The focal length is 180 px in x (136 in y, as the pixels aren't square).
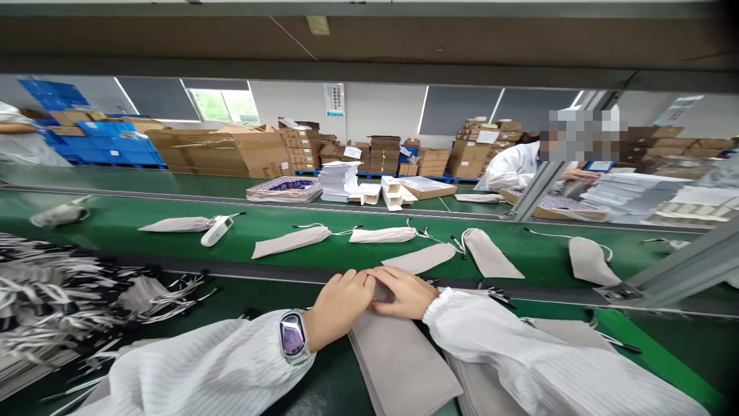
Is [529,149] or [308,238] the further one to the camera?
[529,149]

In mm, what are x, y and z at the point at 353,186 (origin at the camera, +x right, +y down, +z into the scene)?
(-89, -131, 751)

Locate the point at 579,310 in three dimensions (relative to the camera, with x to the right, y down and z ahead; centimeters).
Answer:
(34.9, 22.6, 30.4)

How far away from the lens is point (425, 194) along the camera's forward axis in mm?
767

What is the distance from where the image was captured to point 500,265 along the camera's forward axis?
39.2 cm

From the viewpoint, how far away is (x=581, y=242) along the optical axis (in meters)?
0.463

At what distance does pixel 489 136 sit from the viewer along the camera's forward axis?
2.777 meters

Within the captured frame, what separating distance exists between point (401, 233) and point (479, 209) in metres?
0.512

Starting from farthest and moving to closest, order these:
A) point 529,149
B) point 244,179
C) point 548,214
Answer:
point 244,179 → point 529,149 → point 548,214

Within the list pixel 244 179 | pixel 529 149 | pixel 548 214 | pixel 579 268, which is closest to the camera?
pixel 579 268

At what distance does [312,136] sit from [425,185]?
3.119m

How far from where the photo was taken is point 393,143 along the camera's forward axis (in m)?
2.948

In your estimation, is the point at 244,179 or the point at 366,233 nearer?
the point at 366,233

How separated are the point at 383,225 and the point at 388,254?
0.140 meters

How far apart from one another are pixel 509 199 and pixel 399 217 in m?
0.563

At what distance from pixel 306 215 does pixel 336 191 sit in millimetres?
163

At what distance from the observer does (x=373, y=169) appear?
3.269 m

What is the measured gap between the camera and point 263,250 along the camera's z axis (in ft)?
1.328

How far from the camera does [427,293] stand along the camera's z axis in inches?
10.00

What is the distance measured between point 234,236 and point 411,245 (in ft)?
1.626

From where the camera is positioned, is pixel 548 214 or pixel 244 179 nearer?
pixel 548 214

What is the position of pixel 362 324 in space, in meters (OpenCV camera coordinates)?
(-0.018, 0.216, 0.255)

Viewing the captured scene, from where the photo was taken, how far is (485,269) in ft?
1.259
